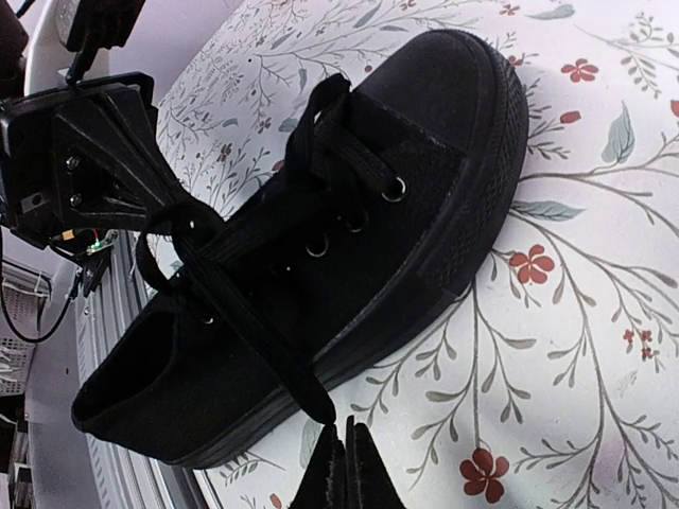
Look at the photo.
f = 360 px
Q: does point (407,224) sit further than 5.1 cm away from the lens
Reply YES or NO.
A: YES.
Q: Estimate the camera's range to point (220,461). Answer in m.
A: Roughly 0.150 m from the viewpoint.
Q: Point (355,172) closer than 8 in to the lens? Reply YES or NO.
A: YES.
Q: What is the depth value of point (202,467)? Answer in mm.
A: Roughly 148 mm from the viewpoint.
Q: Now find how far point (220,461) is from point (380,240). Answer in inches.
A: The distance is about 5.2 in.
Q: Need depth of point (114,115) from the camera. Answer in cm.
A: Around 13.7 cm.
